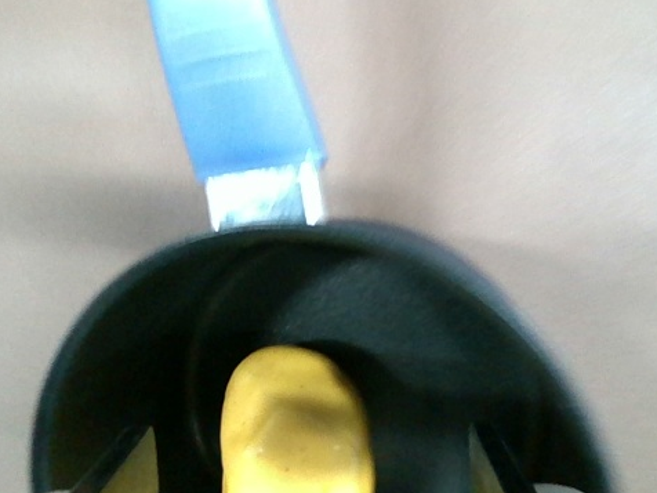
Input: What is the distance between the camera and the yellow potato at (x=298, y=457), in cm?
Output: 17.9 cm
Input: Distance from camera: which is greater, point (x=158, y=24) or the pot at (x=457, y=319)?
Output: The pot at (x=457, y=319)
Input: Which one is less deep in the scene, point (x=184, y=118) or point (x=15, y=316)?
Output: Point (x=184, y=118)
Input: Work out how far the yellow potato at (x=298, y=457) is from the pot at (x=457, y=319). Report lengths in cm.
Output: 8.0 cm
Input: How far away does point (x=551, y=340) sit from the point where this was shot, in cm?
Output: 20.2 cm
